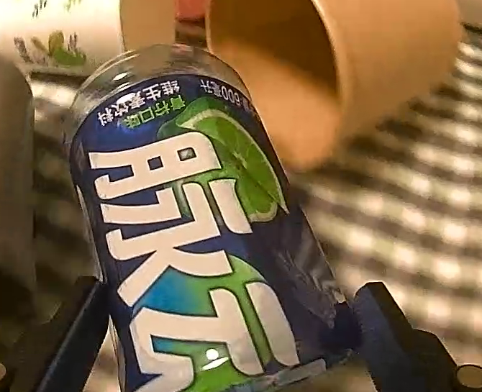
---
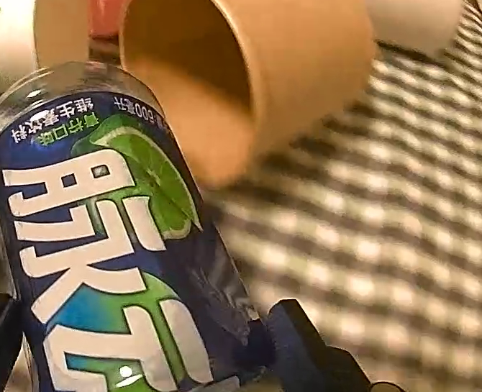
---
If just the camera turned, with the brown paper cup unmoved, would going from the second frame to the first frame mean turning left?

Yes

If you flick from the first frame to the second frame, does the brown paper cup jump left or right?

Left

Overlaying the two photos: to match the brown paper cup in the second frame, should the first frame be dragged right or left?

Left

